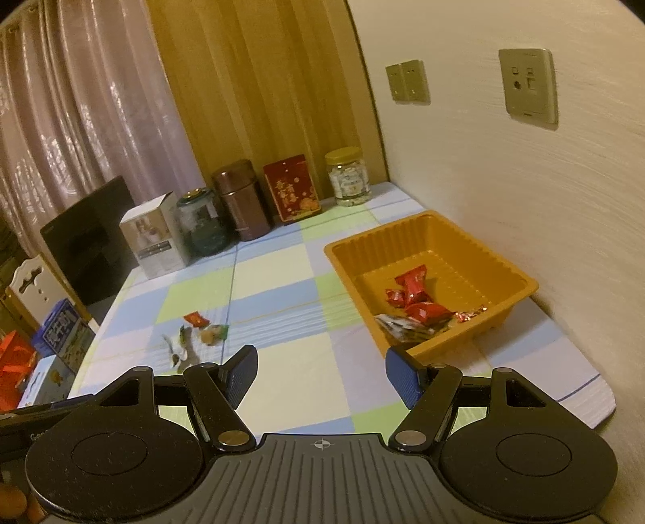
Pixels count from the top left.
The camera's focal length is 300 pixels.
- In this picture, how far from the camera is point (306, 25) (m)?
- Approximately 0.577 m.
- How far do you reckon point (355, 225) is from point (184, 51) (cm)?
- Approximately 64.4 cm.
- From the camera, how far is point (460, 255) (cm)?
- Approximately 44.3 cm.
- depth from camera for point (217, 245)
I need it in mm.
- Approximately 750 mm.
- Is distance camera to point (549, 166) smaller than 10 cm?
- Nope.
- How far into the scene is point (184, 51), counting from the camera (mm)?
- Approximately 555 mm.
